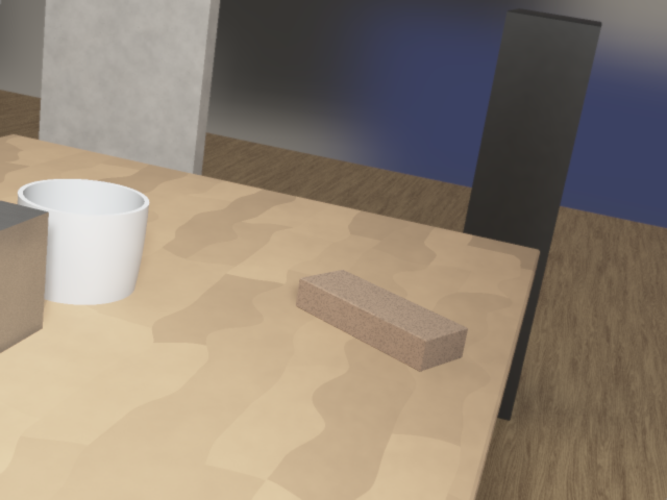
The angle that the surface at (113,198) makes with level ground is 89 deg.
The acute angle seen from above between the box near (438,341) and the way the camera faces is 48 deg.
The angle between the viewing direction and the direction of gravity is 72 deg.
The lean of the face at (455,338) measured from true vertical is 1 deg.
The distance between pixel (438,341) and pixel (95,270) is 23.6 cm.
